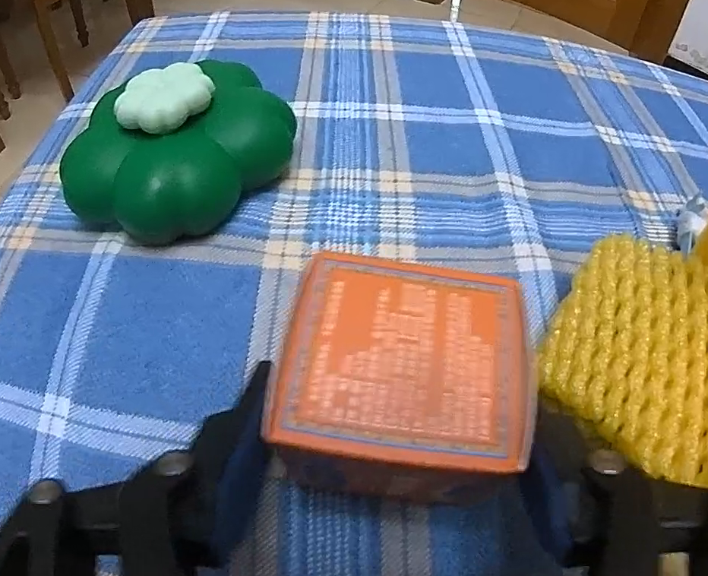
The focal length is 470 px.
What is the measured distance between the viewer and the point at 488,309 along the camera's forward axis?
96 millimetres

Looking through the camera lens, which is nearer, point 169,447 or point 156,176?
point 169,447

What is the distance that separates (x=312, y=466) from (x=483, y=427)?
3.5 centimetres

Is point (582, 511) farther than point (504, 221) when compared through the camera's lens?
No

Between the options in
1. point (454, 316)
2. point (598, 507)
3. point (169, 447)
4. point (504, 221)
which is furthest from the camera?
point (504, 221)

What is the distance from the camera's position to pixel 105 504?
0.07 meters

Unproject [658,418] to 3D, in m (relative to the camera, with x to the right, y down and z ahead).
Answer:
(0.071, 0.033, 0.091)

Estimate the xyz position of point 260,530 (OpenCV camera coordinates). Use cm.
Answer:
(-2.5, 6.3, 10.8)

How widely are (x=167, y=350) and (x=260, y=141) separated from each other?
80 mm

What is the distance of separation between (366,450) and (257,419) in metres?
0.03

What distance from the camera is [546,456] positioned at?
8.0cm

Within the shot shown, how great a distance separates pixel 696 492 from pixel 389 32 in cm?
27.4

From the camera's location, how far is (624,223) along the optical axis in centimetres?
17.0

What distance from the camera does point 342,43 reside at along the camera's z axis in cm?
24.1

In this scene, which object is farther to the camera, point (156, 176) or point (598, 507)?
point (156, 176)

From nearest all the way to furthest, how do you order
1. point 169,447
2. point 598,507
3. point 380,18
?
point 598,507 < point 169,447 < point 380,18

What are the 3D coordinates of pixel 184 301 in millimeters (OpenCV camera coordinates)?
(-55, 5, 145)

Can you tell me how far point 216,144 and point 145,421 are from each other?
0.310 ft

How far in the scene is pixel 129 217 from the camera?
0.475 feet

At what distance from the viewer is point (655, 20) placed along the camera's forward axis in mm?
1209

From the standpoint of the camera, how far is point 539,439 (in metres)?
0.09

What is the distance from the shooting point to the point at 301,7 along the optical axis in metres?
1.50

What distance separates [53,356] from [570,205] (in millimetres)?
202
